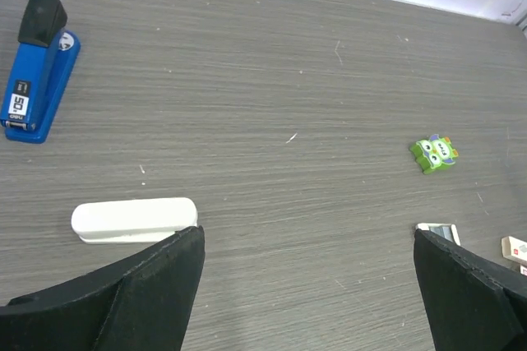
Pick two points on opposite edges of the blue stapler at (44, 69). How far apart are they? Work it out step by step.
True span ≈ 5.6 cm
Opposite edges: (13, 62), (70, 75)
Apparent span = √((70 − 13)² + (75 − 62)²) = 58 px
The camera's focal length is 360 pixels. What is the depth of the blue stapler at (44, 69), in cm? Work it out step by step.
Depth = focal length × true span ÷ apparent span = 360 × 5.6 ÷ 58 = 34.8 cm
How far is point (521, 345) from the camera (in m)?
0.07
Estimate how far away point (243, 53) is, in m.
0.50
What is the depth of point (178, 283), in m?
0.12
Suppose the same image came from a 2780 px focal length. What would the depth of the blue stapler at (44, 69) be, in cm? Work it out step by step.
Depth = focal length × true span ÷ apparent span = 2780 × 5.6 ÷ 58 = 268.4 cm
